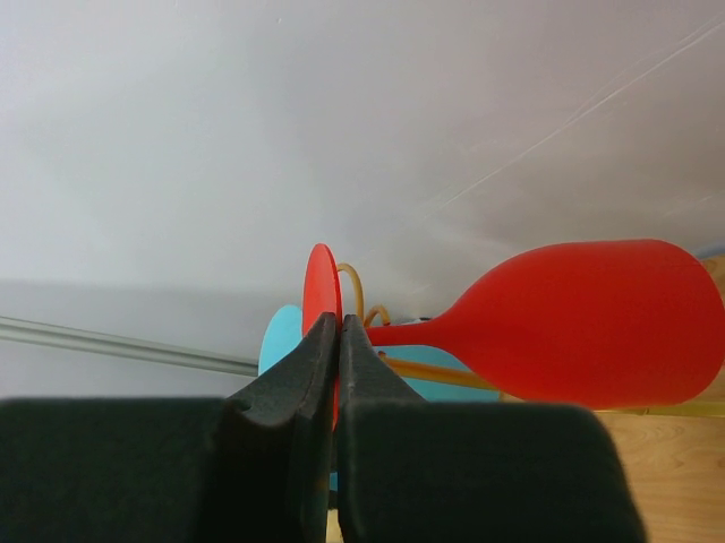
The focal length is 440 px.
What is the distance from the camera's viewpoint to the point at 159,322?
0.696 metres

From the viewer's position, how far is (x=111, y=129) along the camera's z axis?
0.295 metres

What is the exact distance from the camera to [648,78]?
23.2 cm

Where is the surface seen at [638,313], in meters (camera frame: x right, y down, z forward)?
(0.112, 0.018, 0.175)

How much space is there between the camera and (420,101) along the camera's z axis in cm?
25.6

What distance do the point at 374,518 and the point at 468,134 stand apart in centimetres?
27.7

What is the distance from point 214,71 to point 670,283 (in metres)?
0.251

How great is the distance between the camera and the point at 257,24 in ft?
0.714

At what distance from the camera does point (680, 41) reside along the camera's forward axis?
212 millimetres

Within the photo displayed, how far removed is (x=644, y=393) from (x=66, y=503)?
0.204m

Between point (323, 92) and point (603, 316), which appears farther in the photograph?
point (323, 92)

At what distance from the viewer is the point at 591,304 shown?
0.175 meters

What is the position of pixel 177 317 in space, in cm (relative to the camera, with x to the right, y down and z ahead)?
(-27.5, 7.4, 66.4)

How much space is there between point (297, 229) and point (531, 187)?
0.657 feet

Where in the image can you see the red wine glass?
[589,321]

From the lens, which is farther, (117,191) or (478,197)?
(117,191)

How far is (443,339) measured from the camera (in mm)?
185

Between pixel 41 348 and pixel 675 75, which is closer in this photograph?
pixel 675 75
